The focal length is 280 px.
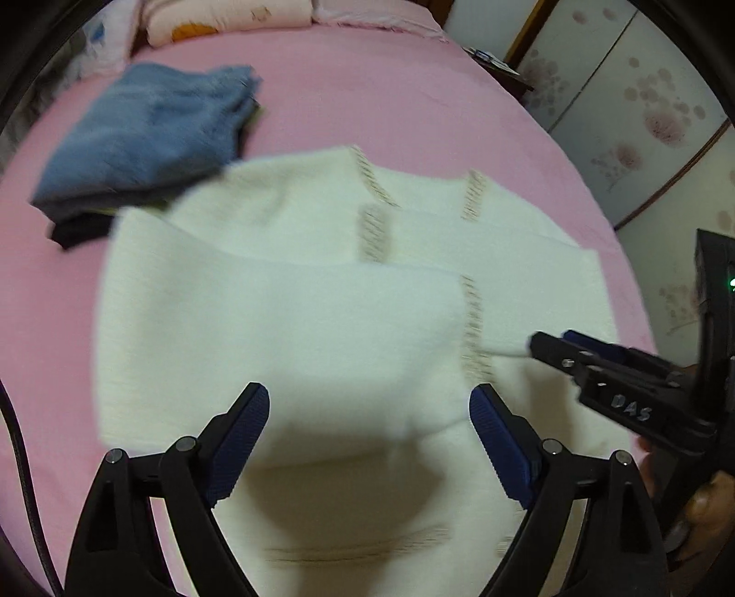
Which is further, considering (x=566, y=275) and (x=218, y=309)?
(x=566, y=275)

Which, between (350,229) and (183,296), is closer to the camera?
(183,296)

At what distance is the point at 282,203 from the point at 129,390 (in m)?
0.22

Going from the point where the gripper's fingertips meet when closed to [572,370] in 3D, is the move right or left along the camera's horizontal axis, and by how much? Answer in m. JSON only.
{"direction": "right", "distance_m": 0.123}

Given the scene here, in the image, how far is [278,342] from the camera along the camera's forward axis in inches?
8.09

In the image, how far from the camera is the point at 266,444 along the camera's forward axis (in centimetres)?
17.5

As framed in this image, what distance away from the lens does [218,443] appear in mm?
68

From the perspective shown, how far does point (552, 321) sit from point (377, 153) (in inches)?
12.25

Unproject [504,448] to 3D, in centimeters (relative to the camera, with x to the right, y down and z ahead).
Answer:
(4.5, 4.4, 7.5)

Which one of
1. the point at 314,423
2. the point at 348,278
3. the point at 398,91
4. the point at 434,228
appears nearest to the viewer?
the point at 314,423

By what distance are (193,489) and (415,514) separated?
7.43 inches

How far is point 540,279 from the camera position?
0.30 meters

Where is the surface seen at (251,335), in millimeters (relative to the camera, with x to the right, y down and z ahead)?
(-87, 18, 202)

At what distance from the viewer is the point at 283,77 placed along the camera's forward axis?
40.1 centimetres

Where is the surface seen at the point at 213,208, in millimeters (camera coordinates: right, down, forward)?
(-144, -97, 225)

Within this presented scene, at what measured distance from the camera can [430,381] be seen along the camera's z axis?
227mm

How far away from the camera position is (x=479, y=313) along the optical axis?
0.27 m

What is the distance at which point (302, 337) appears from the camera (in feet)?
0.69

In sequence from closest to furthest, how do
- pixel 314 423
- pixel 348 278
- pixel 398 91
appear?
pixel 314 423
pixel 348 278
pixel 398 91

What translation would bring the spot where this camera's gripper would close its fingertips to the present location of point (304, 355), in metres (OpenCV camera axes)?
(-0.046, -0.002, 0.077)

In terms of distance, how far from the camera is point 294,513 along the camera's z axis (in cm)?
15.9

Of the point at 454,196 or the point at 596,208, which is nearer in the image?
the point at 454,196

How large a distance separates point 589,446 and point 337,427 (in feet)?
0.99

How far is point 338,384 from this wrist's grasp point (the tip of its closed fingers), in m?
0.08

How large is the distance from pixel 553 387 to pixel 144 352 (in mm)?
390

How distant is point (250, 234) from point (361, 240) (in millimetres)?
106

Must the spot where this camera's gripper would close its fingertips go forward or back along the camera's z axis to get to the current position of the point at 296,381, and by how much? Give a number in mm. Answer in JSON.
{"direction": "forward", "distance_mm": 68}
